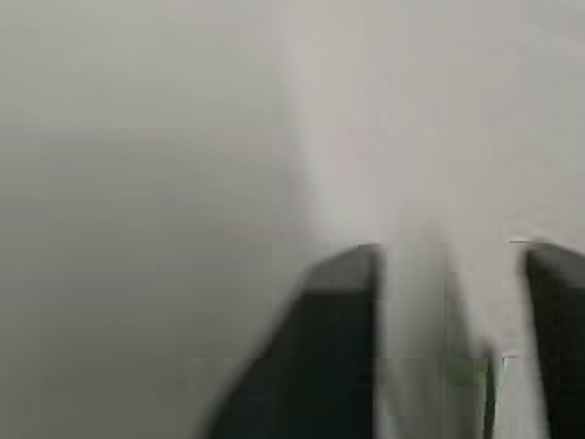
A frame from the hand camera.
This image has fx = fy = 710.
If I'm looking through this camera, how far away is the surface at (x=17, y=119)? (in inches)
roughly 3.7 inches

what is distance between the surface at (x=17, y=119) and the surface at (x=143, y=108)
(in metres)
roughly 0.017 metres

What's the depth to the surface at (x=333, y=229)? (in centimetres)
roughly 11.1 centimetres

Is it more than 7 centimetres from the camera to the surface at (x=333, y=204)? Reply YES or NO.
YES

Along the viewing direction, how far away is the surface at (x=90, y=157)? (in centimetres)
roughly 9.6 centimetres

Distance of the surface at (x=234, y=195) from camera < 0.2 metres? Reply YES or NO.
YES

